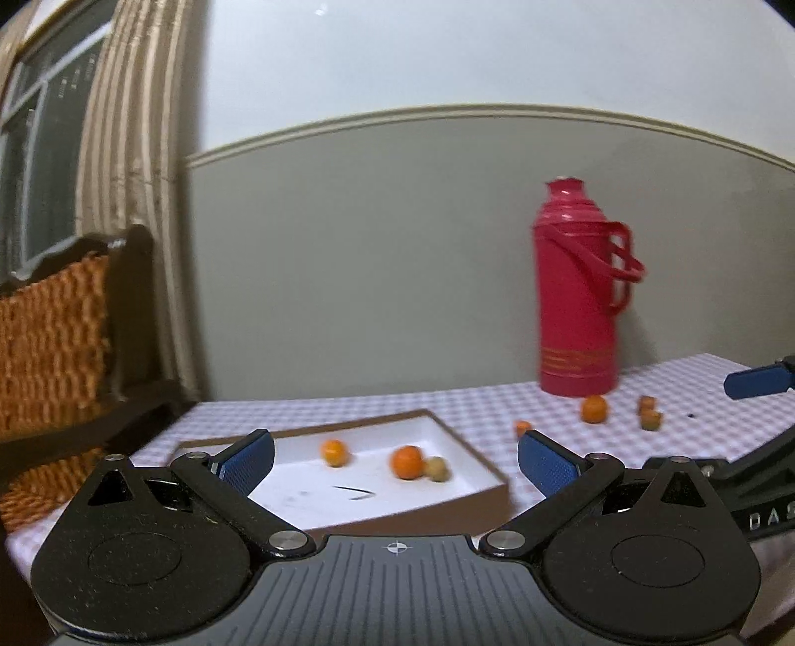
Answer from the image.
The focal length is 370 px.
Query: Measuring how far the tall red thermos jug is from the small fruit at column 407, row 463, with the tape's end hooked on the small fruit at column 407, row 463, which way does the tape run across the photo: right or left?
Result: right
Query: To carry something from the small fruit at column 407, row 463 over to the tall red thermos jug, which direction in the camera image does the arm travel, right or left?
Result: right
